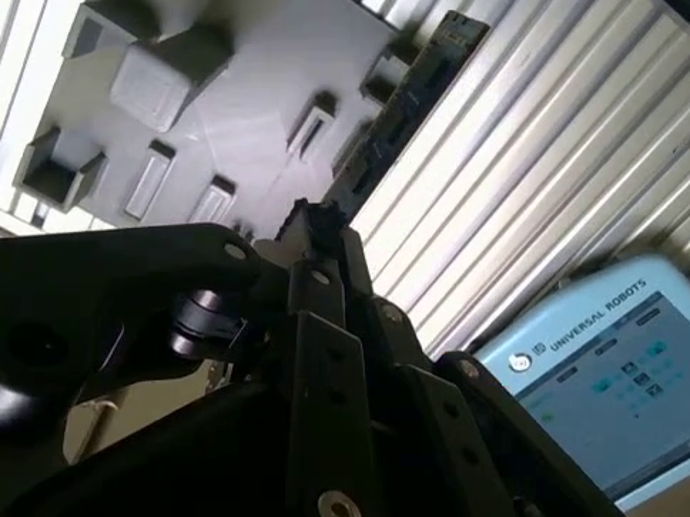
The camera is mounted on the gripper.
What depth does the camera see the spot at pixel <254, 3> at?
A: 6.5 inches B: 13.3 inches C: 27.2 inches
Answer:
B
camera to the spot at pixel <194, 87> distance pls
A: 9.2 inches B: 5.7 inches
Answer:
A
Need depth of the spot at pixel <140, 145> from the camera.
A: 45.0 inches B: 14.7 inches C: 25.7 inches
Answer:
B
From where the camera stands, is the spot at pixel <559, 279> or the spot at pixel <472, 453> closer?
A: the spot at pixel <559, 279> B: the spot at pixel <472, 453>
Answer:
B
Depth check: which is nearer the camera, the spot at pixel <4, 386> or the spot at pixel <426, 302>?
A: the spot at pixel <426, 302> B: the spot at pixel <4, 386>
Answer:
B
